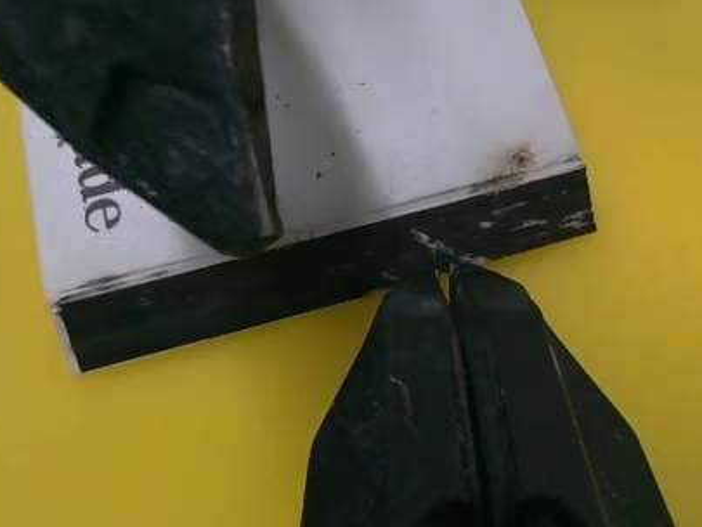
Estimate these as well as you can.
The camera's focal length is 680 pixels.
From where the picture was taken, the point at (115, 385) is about 11 centimeters away.
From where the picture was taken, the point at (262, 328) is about 11 centimeters away.
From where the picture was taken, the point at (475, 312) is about 8 centimeters away.
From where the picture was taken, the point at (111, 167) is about 7 centimeters away.
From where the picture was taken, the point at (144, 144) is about 6 centimeters away.
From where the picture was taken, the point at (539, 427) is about 6 centimeters away.
